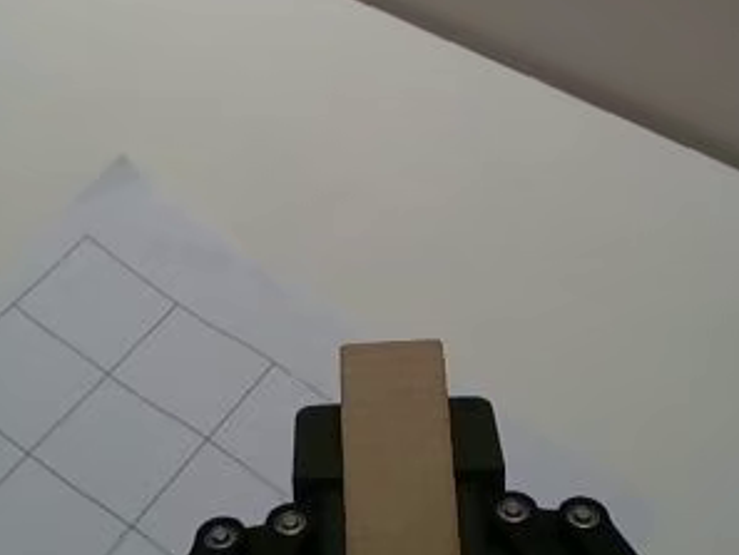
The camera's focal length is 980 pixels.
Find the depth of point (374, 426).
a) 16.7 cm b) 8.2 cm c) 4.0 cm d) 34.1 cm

a)

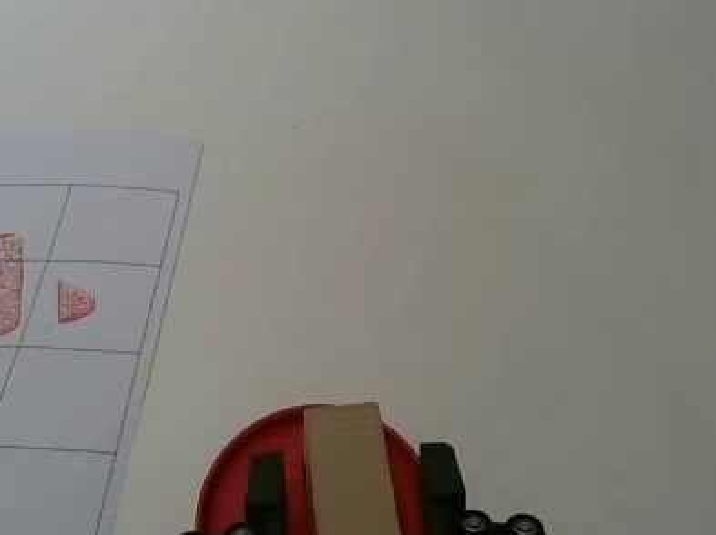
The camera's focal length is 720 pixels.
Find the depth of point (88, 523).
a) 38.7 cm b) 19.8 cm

b)

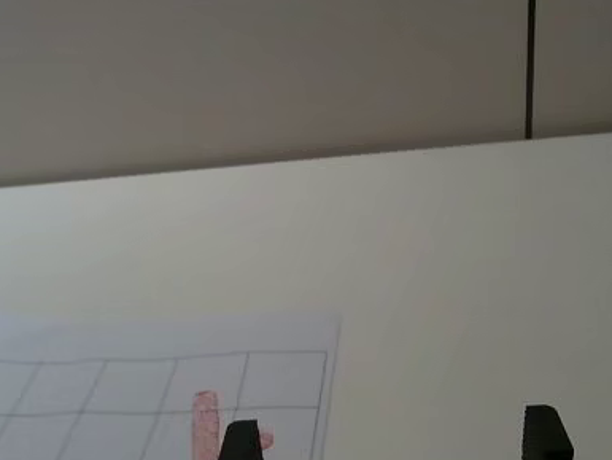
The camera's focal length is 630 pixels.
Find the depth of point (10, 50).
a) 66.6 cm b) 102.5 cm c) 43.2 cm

c)

